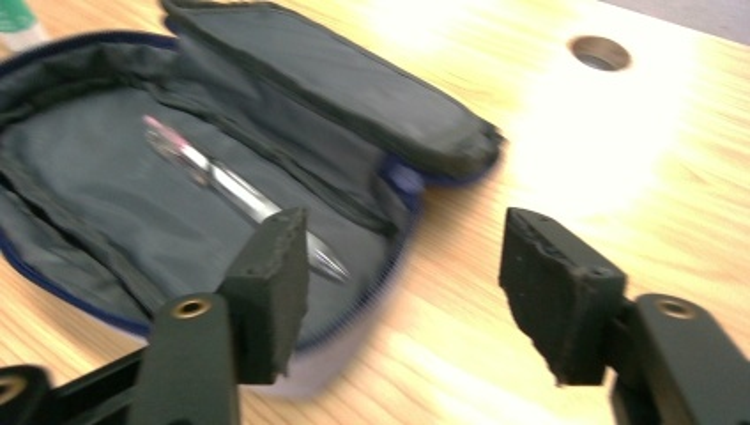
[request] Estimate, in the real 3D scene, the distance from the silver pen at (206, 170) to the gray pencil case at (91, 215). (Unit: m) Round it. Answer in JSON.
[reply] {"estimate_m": 0.05}
